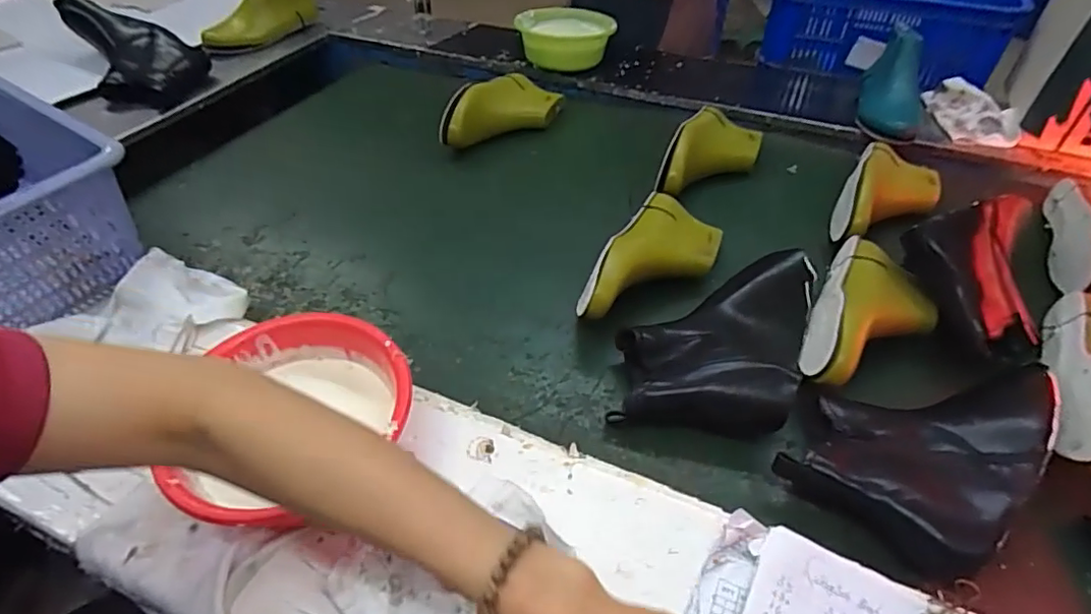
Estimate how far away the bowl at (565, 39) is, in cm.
113.4
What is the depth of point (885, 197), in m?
0.762
